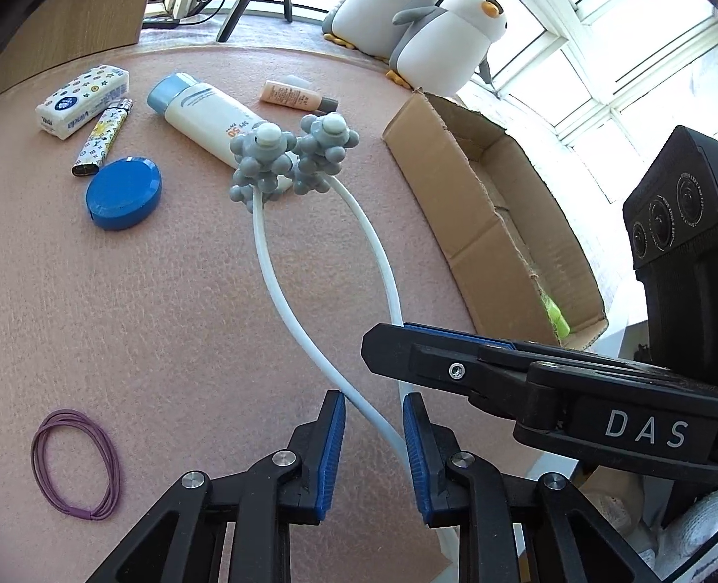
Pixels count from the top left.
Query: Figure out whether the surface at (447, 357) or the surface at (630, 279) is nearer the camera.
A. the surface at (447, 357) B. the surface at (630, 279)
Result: A. the surface at (447, 357)
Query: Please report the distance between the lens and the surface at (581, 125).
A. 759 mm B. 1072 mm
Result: B. 1072 mm
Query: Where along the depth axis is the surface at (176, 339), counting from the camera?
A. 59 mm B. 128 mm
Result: B. 128 mm
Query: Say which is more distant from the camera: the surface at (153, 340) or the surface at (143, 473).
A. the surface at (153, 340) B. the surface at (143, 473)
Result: A. the surface at (153, 340)
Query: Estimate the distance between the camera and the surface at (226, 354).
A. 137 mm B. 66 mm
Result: A. 137 mm
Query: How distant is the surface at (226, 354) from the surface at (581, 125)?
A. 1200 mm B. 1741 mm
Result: B. 1741 mm
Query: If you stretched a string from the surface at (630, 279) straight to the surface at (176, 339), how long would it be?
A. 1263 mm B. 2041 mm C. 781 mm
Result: A. 1263 mm
